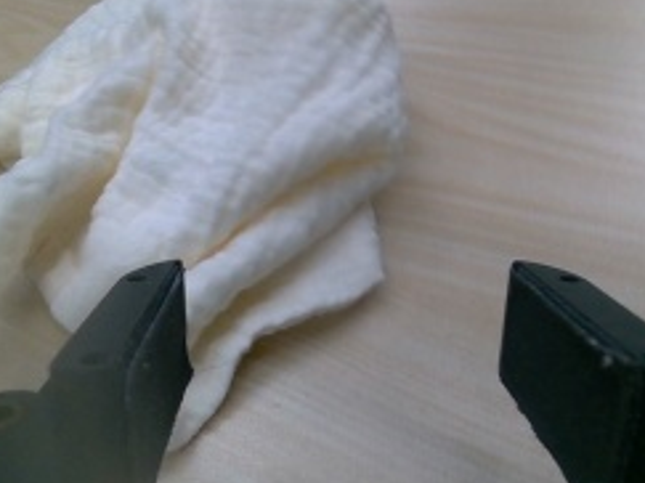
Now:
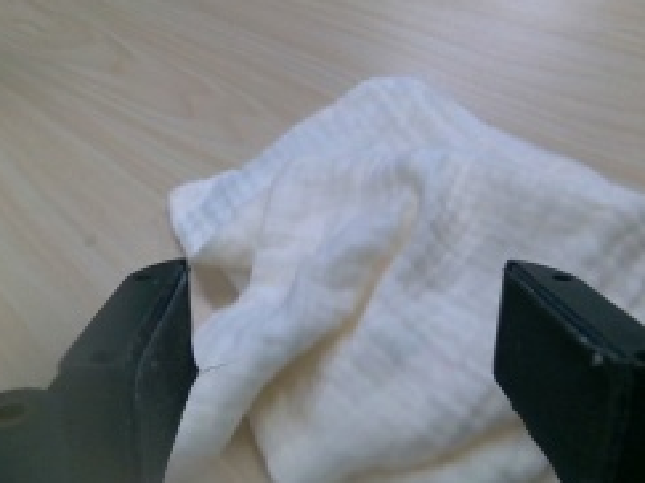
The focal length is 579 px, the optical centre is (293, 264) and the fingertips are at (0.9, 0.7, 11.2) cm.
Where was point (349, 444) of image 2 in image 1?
[117, 257]
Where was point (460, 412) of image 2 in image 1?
[215, 197]
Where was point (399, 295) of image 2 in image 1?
[157, 123]
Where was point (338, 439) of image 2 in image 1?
[107, 256]
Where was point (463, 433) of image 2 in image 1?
[221, 216]
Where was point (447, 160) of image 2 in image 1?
out of view
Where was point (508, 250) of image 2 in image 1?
[252, 59]
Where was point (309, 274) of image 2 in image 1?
[62, 120]
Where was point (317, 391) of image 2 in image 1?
[89, 228]
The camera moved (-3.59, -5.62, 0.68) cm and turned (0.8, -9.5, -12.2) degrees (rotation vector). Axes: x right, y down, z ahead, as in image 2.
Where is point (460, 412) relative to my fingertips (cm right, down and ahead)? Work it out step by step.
In image 1: (215, 197)
Lens distortion: small
Corrected for the turn = (215, 197) rotated by (-0.8, 9.5, 12.2) degrees = (326, 201)
Parallax in y = 201 - 412 = -211 px
Pixels from centre = 201 - 264 = -63 px
Depth = (focal length * move down - pixels from centre * move ahead) / parallax = (579 * (-5.62) - (-63) * 0.68) / (-211) = (-3253.98 - (-42.84)) / (-211) = -3211.14 / (-211) = 15.2 cm
Right of the camera = (x - centre x) * depth / focal length = (460 - 293) * 15.2 / 579 = 4.4 cm
Down from the camera = (y - centre y) * depth / focal length = (412 - 264) * 15.2 / 579 = 3.9 cm
Offset = (right, down, depth) - fingertips = (4.4, 3.9, 15.2) - (0.9, 0.7, 11.2) = (3.5, 3.2, 4.0) cm
Between the fingers? no
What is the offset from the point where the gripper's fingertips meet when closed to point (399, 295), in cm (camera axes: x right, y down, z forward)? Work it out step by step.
In image 1: (157, 123)
Lens distortion: small
Corrected for the turn = (157, 123) rotated by (-0.8, 9.5, 12.2) degrees = (286, 119)
Parallax in y = 119 - 295 = -176 px
Pixels from centre = 119 - 264 = -145 px
Depth = (focal length * move down - pixels from centre * move ahead) / parallax = (579 * (-5.62) - (-145) * 0.68) / (-176) = (-3253.98 - (-98.6)) / (-176) = -3155.38 / (-176) = 17.9 cm
Right of the camera = (x - centre x) * depth / focal length = (399 - 293) * 17.9 / 579 = 3.3 cm
Down from the camera = (y - centre y) * depth / focal length = (295 - 264) * 17.9 / 579 = 1.0 cm
Offset = (right, down, depth) - fingertips = (3.3, 1.0, 17.9) - (0.9, 0.7, 11.2) = (2.4, 0.3, 6.7) cm
Between the fingers? no
